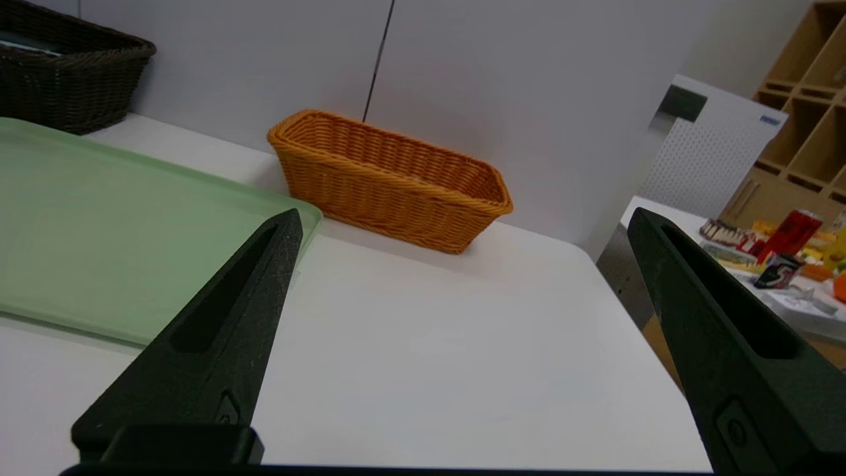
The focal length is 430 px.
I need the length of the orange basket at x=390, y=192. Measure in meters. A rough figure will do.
About 0.26 m.
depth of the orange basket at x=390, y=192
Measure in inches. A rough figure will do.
Looks like 19 in.
